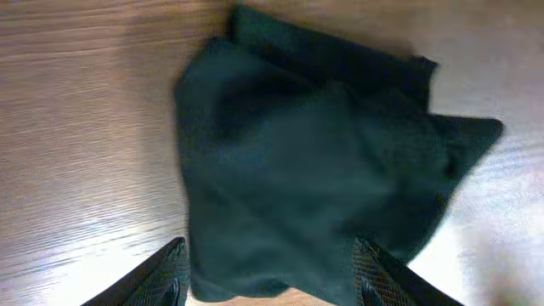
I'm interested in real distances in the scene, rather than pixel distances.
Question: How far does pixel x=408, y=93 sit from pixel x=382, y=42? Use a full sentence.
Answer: The distance separating pixel x=382, y=42 and pixel x=408, y=93 is roughly 46 mm.

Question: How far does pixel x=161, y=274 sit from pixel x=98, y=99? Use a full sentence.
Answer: The distance separating pixel x=98, y=99 and pixel x=161, y=274 is roughly 174 mm.

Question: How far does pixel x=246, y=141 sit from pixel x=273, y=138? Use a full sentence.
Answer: The distance separating pixel x=273, y=138 and pixel x=246, y=141 is roughly 18 mm.

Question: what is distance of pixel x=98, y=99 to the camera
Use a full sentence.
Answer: From the lens, pixel x=98, y=99 is about 197 mm away.

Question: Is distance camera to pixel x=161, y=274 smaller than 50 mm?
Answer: No.

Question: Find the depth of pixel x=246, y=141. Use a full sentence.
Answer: The estimated depth of pixel x=246, y=141 from the camera is 190 mm.

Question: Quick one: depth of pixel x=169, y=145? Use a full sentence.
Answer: Seen from the camera, pixel x=169, y=145 lies at a depth of 218 mm.

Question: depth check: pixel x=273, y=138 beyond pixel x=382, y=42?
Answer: No.

